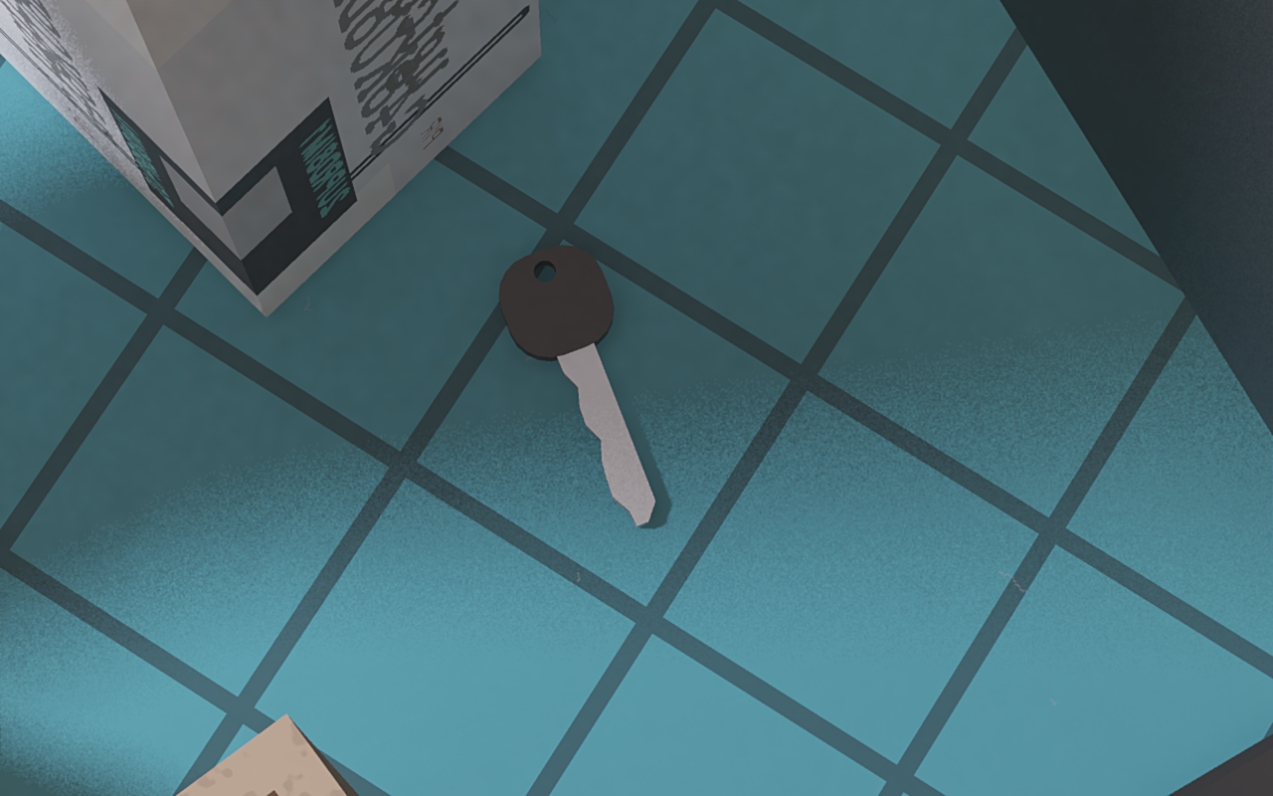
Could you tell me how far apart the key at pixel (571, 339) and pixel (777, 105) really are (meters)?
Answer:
Looks like 0.058 metres.
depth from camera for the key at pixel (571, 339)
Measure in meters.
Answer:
Somewhere near 0.572 metres.
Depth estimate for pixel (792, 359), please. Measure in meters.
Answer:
The depth is 0.575 metres.
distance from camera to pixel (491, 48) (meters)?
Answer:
Close to 0.555 metres.
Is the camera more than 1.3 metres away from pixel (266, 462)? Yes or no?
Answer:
no
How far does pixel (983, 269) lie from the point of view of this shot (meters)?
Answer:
It's 0.579 metres away.
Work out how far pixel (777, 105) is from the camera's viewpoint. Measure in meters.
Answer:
Pixel (777, 105) sits about 0.585 metres away.
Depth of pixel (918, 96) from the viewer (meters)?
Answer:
Pixel (918, 96) sits about 0.586 metres away.
